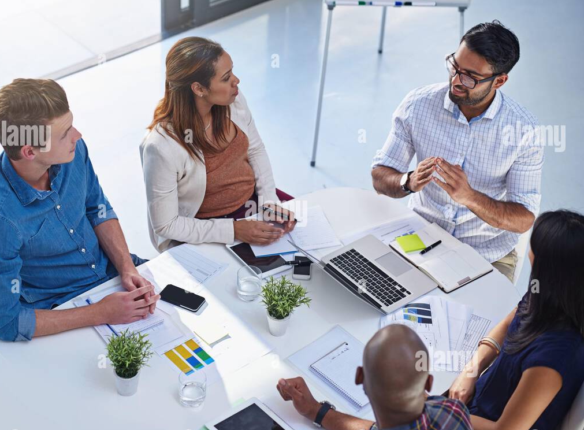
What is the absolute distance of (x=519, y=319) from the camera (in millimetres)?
2392

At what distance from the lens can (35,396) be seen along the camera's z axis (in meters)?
2.27

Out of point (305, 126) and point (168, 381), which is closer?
point (168, 381)

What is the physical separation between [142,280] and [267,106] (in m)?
2.62

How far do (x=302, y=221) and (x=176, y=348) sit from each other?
778 mm

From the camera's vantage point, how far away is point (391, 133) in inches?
133

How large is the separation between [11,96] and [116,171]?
6.77ft

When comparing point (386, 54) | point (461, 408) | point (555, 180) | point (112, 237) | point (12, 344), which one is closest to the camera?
point (461, 408)

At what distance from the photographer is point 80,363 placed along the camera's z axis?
239 centimetres

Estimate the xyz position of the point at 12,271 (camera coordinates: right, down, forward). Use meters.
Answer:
(-0.85, 0.17, 2.45)

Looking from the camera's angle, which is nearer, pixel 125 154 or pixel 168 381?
pixel 168 381

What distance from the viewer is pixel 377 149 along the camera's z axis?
4809 mm

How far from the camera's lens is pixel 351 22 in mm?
5962

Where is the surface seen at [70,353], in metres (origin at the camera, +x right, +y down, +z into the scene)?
(-0.66, 0.42, 2.41)

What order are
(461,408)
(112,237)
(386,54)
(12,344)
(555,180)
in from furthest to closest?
(386,54), (555,180), (112,237), (12,344), (461,408)

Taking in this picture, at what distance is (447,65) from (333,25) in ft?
9.56

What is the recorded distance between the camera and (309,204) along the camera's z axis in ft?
10.2

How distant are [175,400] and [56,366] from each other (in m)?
0.37

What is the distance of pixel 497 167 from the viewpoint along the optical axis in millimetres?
3136

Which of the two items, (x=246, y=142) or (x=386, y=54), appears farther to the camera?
(x=386, y=54)

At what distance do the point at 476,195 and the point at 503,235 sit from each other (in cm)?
32

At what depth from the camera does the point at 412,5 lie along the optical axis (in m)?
4.45

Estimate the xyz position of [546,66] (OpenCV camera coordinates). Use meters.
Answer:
(1.71, -1.00, 5.55)
